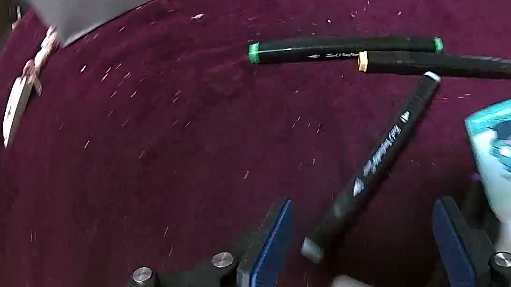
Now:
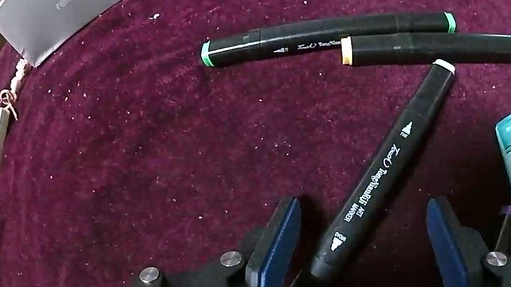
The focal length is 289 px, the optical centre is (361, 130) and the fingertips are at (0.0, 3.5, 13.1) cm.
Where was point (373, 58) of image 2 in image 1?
[381, 67]
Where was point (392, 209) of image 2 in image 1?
[391, 172]
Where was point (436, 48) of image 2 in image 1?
[427, 64]
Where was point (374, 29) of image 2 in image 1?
[383, 47]
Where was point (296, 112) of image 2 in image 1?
[322, 103]
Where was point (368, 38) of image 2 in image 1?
[379, 53]
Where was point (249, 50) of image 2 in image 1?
[289, 54]
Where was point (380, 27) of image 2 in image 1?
[387, 45]
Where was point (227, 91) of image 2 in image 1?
[267, 83]
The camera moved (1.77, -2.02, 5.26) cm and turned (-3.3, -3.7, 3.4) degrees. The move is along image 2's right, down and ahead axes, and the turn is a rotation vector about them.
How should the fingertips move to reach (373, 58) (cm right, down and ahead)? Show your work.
In image 1: (381, 67)
Lens distortion: small
Without the rotation = (381, 67) rotated by (3.3, 3.7, -3.4) degrees = (396, 47)
Disparity in x = 396 - 373 = 23 px
Pixels from centre = 396 - 361 = 35 px
Depth = (focal length × move right - pixels from centre × move ahead) / disparity = (289 × 1.77 - 35 × 5.26) / 23 = (511.53 - 184.1) / 23 = 327.43 / 23 = 14.2 cm
Right of the camera = (x - centre x) × depth / focal length = (373 - 361) × 14.2 / 289 = 0.6 cm
Down from the camera = (y - centre y) × depth / focal length = (58 - 130) × 14.2 / 289 = -3.5 cm
Offset = (right, down, depth) - fingertips = (0.6, -3.5, 14.2) - (0.0, 3.5, 13.1) = (0.6, -7.0, 1.1) cm
Between the fingers? no
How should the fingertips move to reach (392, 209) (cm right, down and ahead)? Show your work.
In image 1: (391, 172)
Lens distortion: small
Without the rotation = (391, 172) rotated by (3.3, 3.7, -3.4) degrees = (412, 153)
Disparity in y = 153 - 209 = -56 px
Pixels from centre = 153 - 130 = 23 px
Depth = (focal length × move down - pixels from centre × move ahead) / disparity = (289 × (-2.02) - 23 × 5.26) / (-56) = (-583.78 - 120.98) / (-56) = -704.76 / (-56) = 12.6 cm
Right of the camera = (x - centre x) × depth / focal length = (392 - 361) × 12.6 / 289 = 1.4 cm
Down from the camera = (y - centre y) × depth / focal length = (209 - 130) × 12.6 / 289 = 3.4 cm
Offset = (right, down, depth) - fingertips = (1.4, 3.4, 12.6) - (0.0, 3.5, 13.1) = (1.4, -0.1, -0.5) cm
Between the fingers? yes
